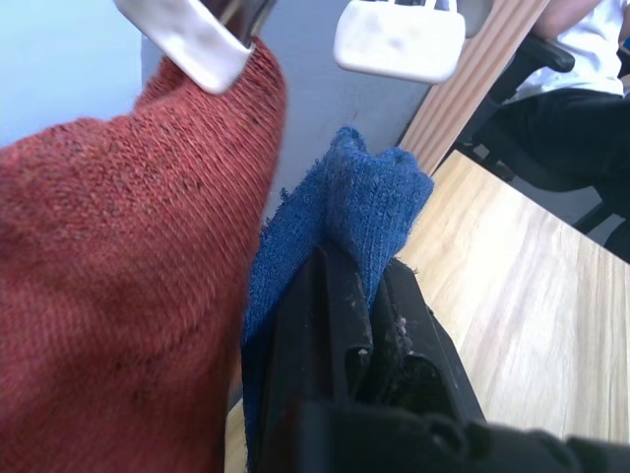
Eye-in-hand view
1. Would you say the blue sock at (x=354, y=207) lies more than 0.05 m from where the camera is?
yes
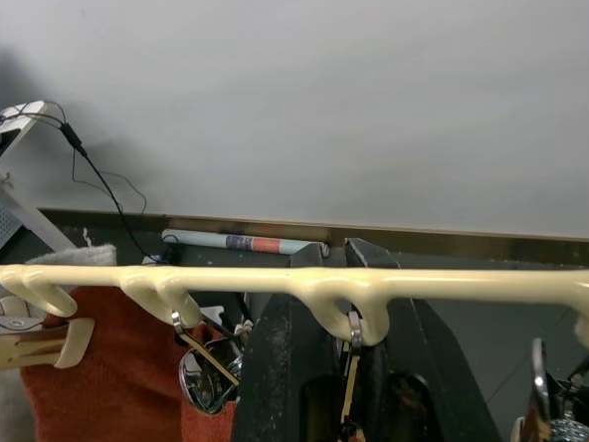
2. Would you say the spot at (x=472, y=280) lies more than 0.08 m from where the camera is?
no
